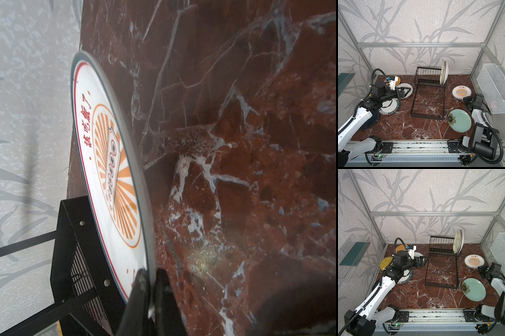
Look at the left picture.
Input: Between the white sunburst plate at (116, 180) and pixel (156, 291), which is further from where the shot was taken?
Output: the white sunburst plate at (116, 180)
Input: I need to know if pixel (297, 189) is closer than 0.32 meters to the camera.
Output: yes
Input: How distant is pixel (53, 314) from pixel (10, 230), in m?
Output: 0.432 meters
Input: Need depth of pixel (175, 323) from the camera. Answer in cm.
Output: 6.3 centimeters
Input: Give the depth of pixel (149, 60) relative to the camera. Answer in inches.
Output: 9.0 inches
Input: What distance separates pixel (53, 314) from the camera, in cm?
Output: 20.0 centimeters
